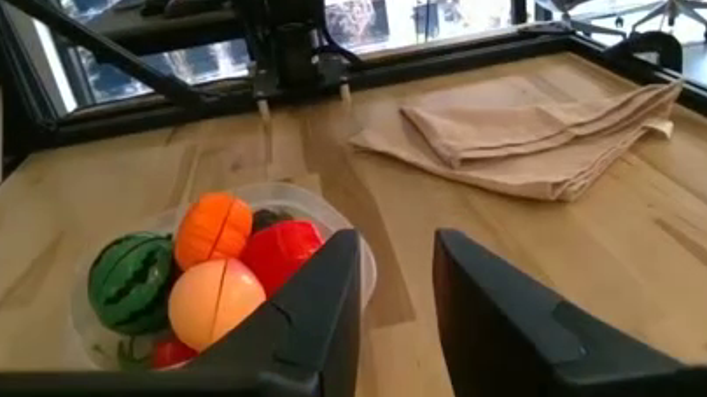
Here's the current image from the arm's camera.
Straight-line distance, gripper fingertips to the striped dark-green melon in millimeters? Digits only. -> 249
